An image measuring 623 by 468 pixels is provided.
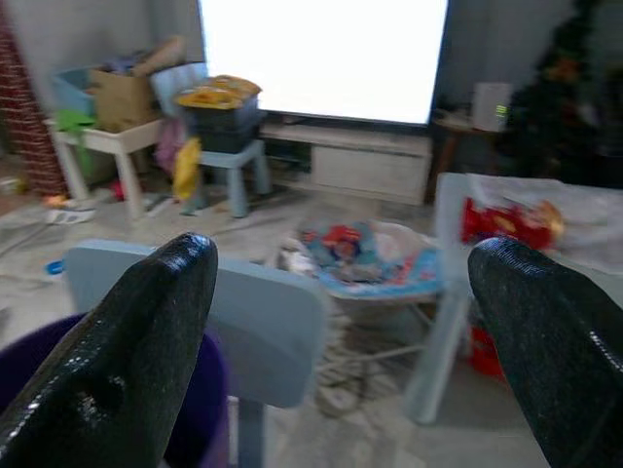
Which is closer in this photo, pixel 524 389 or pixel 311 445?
pixel 524 389

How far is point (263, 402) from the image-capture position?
1.673ft

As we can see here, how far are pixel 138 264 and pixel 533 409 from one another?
8.3 cm

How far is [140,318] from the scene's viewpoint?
64 mm

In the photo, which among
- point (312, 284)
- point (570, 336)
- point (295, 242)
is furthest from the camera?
point (295, 242)

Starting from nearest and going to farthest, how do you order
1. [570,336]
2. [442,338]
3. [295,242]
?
[570,336] → [442,338] → [295,242]

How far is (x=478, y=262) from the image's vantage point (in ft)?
0.328

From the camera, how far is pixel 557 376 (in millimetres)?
69

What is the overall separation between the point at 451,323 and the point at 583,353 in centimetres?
82.3

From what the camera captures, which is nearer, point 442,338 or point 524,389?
point 524,389

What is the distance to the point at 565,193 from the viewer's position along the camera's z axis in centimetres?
100.7

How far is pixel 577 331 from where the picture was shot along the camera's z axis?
6.4cm

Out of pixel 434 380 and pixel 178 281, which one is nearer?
pixel 178 281

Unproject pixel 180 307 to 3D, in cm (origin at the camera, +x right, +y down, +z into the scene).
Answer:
(-2.5, 1.6, 7.7)

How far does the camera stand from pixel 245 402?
1.723ft

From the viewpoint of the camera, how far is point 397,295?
32.70 inches

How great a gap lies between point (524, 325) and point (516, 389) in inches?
0.65

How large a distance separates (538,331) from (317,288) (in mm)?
385

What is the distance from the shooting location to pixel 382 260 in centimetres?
125.1

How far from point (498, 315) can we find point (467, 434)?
1024 mm

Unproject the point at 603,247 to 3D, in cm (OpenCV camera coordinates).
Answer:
(61.6, 4.1, 82.1)

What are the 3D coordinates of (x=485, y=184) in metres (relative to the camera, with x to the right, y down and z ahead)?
(0.477, -0.115, 1.064)

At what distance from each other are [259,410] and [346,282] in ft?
2.232
